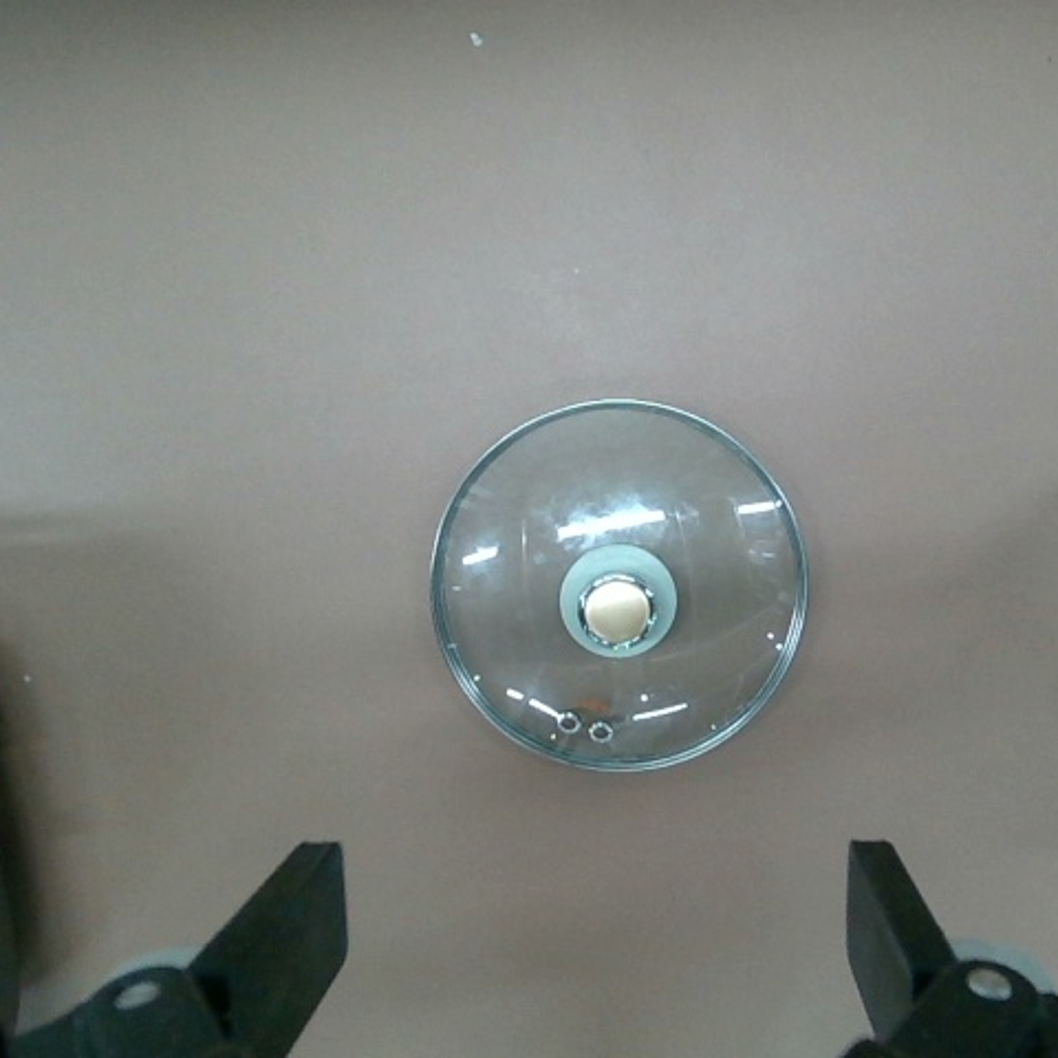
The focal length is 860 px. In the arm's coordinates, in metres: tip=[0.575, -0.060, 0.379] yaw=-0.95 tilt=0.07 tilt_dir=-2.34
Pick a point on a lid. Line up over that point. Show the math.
Lid: at (618, 567)
Going straight down, the gripper lands at: (629, 547)
Gap right in the picture ≈ -0.007 m
Gap up in the picture ≈ -0.011 m
Picture right, in the arm's axes = (cos(yaw), sin(yaw)) = (cos(-0.95), sin(-0.95)) = (0.582, -0.813)
Picture up, in the arm's axes = (-sin(yaw), cos(yaw)) = (0.813, 0.582)
Move = gap right · picture right + gap up · picture up = -0.007 · (0.582, -0.813) + (-0.011) · (0.813, 0.582) = (-0.013, -0.001) m
Target = tip + move = (0.575, -0.060) + (-0.013, -0.001) = (0.562, -0.061) m
Distance to move = √((-0.013)² + (-0.001)²) = 0.013 m
Already lined up (within 0.02 m)? 0.013 < 0.02, so yes
